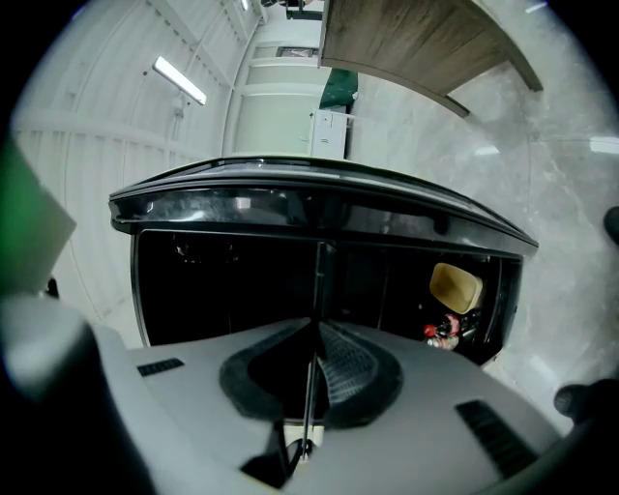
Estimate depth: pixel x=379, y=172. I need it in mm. 414 millimetres
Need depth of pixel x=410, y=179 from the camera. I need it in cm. 42 centimetres
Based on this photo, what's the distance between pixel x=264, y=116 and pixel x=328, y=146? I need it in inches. 69 inches
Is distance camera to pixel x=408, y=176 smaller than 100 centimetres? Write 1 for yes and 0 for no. 1
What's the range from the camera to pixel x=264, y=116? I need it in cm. 249 centimetres
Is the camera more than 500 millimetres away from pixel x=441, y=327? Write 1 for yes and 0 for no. 0
